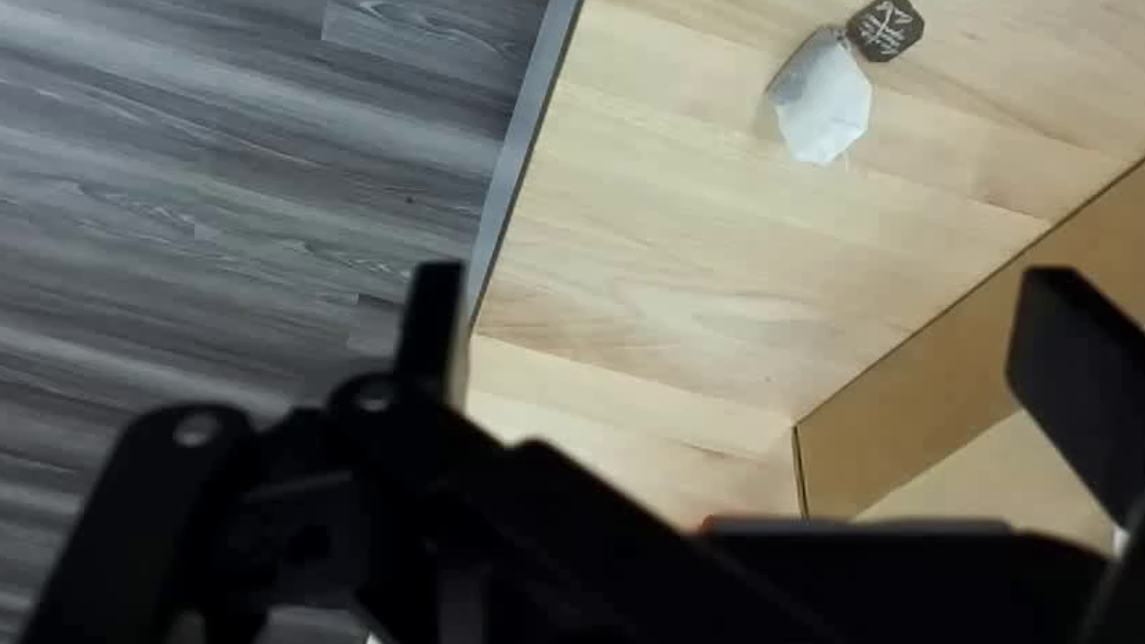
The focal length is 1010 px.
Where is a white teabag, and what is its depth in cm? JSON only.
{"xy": [820, 93], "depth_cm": 42.2}
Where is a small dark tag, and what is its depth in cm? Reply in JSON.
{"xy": [887, 24], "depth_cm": 43.7}
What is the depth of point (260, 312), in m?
1.743
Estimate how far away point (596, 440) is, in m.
0.606
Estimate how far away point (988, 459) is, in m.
0.468
